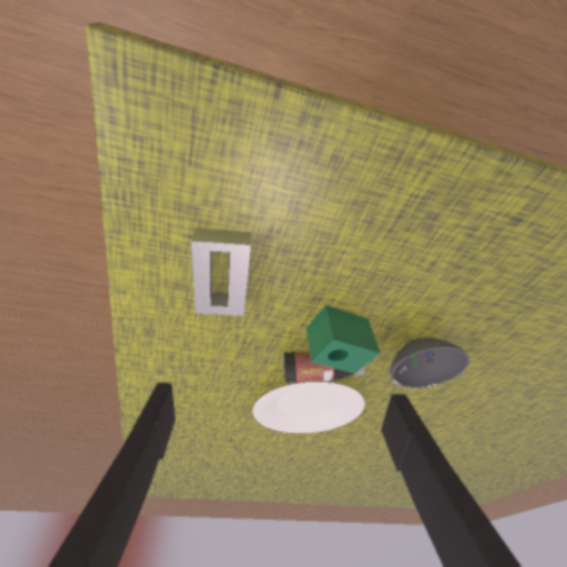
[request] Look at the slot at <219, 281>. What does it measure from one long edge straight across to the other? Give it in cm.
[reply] 2.1 centimeters
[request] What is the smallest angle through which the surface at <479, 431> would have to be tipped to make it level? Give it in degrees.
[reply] 0°
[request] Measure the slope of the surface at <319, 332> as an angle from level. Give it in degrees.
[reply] 90°
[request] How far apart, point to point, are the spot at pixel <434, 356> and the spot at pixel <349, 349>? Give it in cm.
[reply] 18.4 centimeters
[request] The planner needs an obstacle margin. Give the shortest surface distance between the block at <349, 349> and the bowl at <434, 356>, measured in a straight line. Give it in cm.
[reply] 5.7 centimeters
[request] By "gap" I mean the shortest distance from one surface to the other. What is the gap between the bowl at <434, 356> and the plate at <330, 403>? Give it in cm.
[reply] 7.3 centimeters
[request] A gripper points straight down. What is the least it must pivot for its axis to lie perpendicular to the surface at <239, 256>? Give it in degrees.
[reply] 0°
